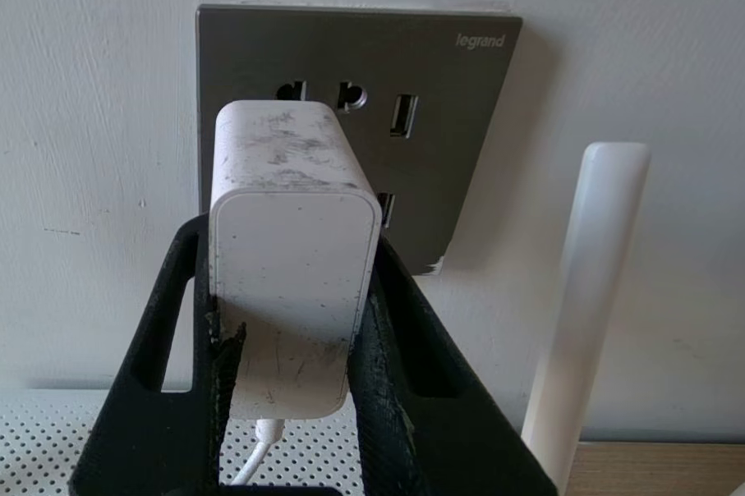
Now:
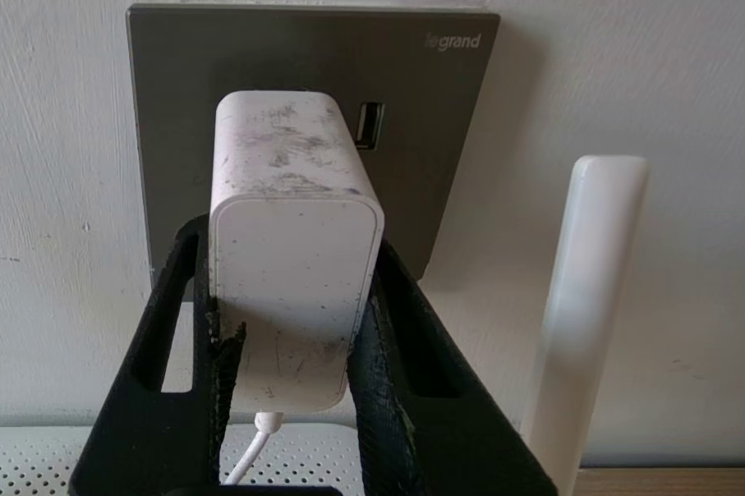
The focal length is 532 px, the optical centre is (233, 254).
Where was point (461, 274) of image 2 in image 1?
[479, 253]
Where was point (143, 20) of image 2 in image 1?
[208, 18]
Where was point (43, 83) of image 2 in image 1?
[114, 73]
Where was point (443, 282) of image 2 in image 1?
[463, 260]
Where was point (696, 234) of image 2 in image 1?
[697, 220]
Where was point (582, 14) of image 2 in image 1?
[596, 17]
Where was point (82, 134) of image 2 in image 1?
[145, 119]
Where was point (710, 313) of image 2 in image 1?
[710, 295]
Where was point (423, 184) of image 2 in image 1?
[449, 168]
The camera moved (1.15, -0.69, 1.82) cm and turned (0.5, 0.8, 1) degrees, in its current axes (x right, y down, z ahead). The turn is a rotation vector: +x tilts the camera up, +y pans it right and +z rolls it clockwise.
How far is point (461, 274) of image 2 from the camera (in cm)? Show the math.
Match in image 1: (479, 253)
Lens distortion: small
Without the rotation = (479, 253) rotated by (-0.5, -0.8, -1) degrees = (470, 253)
Parallax in y = 253 − 274 = -21 px
Pixels from centre = 253 − 254 = -1 px
Depth = (focal length × move down − pixels from centre × move ahead) ÷ parallax = (532 × (-0.69) − (-1) × 1.82) ÷ (-21) = (-367.08 − (-1.82)) ÷ (-21) = -365.26 ÷ (-21) = 17.4 cm
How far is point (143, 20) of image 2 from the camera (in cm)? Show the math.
Match in image 1: (208, 18)
Lens distortion: small
Without the rotation = (208, 18) rotated by (-0.5, -0.8, -1) degrees = (197, 24)
Parallax in x = 197 − 143 = 54 px
Pixels from centre = 197 − 233 = -36 px
Depth = (focal length × move right − pixels from centre × move ahead) ÷ parallax = (532 × 1.15 − (-36) × 1.82) ÷ 54 = (611.8 − (-65.52)) ÷ 54 = 677.32 ÷ 54 = 12.5 cm
